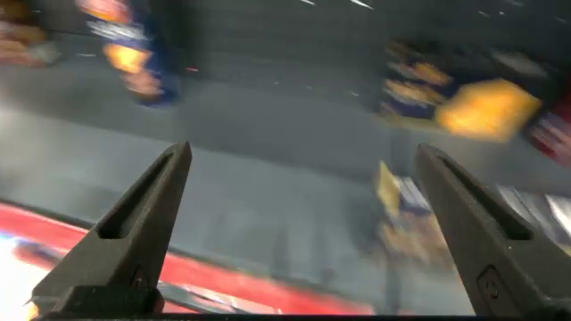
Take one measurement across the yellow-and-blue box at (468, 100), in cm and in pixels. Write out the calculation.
Actual size ≈ 11.4 cm
Edge pixels: (463, 135), (476, 47)
Size in pixels = √((476 - 463)² + (135 - 47)²) = 89 px
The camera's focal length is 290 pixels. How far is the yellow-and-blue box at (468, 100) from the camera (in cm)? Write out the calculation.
Depth = focal length × actual size / size in pixels = 290 × 11.4 / 89 = 37.1 cm
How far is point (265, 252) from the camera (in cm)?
30.7
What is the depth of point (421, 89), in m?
0.379
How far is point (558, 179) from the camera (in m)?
0.348
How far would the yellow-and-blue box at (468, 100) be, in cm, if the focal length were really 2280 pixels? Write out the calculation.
Depth = focal length × actual size / size in pixels = 2280 × 11.4 / 89 = 292.0 cm
